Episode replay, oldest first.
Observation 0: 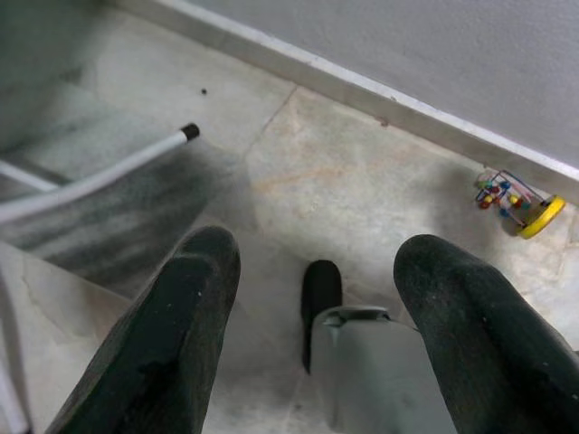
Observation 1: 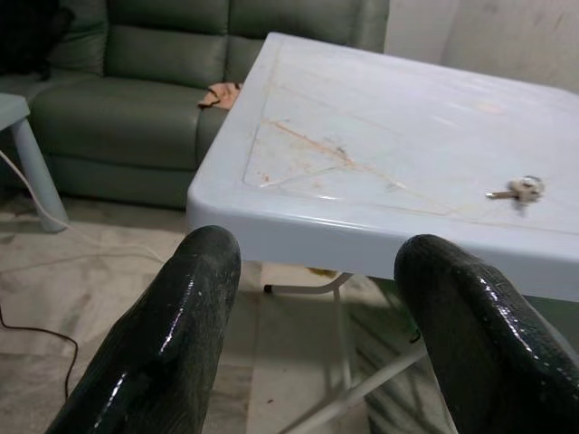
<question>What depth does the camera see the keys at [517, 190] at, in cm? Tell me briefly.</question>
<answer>About 33.9 cm from the camera.</answer>
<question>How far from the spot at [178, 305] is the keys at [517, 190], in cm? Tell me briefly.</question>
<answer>~35.9 cm</answer>
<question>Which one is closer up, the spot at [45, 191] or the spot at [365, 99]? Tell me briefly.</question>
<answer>The closer one is the spot at [365, 99].</answer>
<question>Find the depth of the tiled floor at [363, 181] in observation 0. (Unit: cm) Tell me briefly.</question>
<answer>The camera is 67.4 cm from the tiled floor at [363, 181] in observation 0.</answer>
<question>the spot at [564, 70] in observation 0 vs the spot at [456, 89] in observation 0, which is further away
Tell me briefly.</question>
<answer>The spot at [456, 89] in observation 0 sits farther back.</answer>
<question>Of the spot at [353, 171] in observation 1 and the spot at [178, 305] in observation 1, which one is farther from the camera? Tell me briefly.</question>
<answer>Looks like the spot at [353, 171] in observation 1.</answer>
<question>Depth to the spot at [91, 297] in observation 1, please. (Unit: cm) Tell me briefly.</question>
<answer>I'd estimate 102.7 cm.</answer>
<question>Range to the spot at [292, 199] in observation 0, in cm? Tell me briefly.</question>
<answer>Approximately 67.2 cm.</answer>
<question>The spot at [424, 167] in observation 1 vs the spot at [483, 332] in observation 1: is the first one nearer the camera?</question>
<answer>No</answer>
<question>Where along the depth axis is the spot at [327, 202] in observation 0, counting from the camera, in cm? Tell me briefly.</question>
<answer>About 67.0 cm.</answer>
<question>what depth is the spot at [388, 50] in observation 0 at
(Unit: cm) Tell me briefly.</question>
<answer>I'd say 52.7 cm.</answer>
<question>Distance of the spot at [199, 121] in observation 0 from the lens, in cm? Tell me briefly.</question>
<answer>It's roughly 69.4 cm from the lens.</answer>
